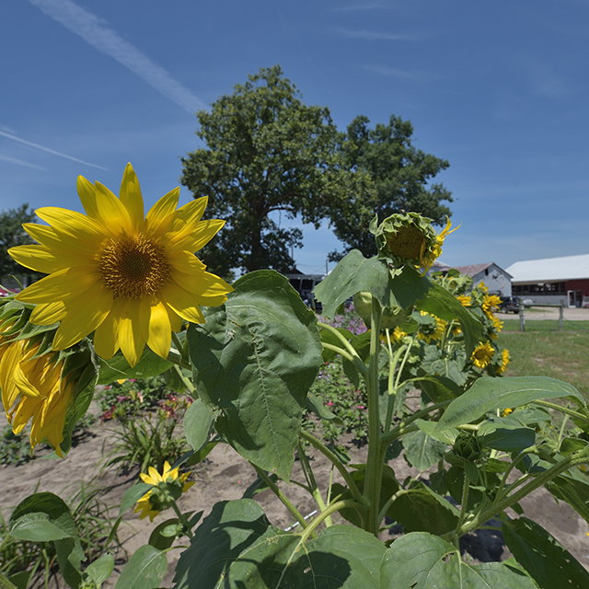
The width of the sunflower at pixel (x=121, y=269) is 160 mm.
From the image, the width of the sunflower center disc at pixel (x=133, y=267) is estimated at 52 mm.
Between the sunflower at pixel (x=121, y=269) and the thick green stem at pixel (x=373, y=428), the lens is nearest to the sunflower.
